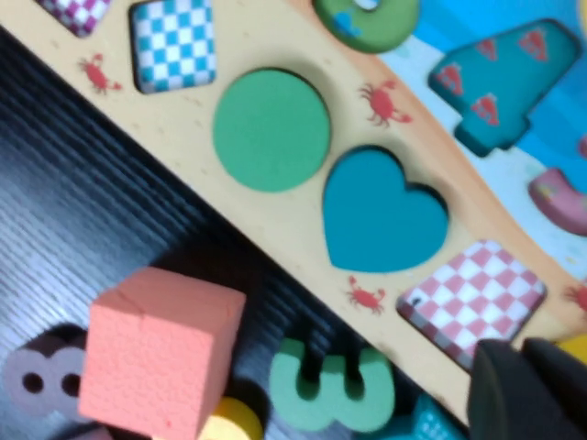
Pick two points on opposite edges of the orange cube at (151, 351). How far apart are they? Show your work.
Real size ≈ 4.1 cm
Edges: (87, 337), (229, 369)
Size in pixels = √((229 − 87)² + (369 − 337)²) = 146 px
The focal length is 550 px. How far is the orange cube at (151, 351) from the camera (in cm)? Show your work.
Distance = focal length × real size / size in pixels = 550 × 4.1 / 146 = 15.4 cm
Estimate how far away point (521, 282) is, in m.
0.14
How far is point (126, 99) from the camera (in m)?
0.15
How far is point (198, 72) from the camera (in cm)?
14.7
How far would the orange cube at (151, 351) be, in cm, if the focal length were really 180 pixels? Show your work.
Distance = focal length × real size / size in pixels = 180 × 4.1 / 146 = 5.1 cm
